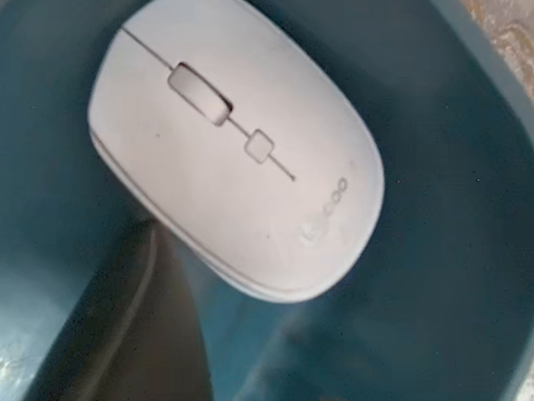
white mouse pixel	column 236, row 143
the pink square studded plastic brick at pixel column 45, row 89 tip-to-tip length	Not visible
